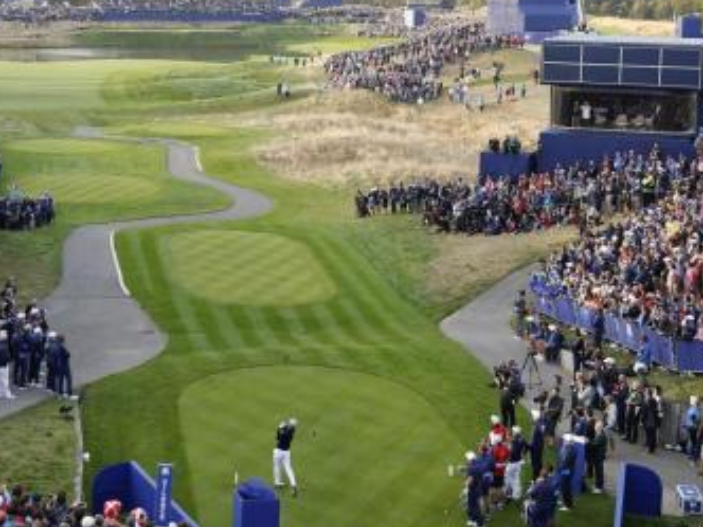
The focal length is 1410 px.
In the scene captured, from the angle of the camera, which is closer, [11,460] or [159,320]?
[11,460]

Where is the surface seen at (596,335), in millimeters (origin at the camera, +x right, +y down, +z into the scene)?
(6260, 1844, 36646)

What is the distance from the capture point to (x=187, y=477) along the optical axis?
27.1 meters

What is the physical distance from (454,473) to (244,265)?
20312 mm

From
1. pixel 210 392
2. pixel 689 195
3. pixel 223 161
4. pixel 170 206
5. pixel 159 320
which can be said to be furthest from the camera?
pixel 223 161

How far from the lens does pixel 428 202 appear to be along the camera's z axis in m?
53.8

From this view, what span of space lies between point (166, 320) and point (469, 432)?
11931 millimetres

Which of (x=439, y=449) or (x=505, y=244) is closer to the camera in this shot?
(x=439, y=449)

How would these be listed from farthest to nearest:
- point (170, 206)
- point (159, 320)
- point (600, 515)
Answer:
point (170, 206) → point (159, 320) → point (600, 515)

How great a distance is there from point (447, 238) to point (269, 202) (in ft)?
40.7

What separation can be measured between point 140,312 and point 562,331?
12.0m

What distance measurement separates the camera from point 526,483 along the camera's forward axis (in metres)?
28.3

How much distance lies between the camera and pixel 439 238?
50.6 meters

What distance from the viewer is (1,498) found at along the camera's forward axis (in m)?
19.4

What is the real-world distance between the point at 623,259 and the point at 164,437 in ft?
52.4

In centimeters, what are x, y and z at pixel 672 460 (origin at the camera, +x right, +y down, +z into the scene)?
(676, 416, 3030)

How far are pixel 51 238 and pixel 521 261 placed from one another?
55.1 ft

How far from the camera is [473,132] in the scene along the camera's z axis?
79.0 m

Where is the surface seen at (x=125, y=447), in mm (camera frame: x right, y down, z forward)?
(-4660, 3810, 29018)

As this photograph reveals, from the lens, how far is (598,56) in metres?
58.8

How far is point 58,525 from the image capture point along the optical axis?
1814cm

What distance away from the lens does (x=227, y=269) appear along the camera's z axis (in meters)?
46.7

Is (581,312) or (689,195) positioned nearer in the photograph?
(581,312)
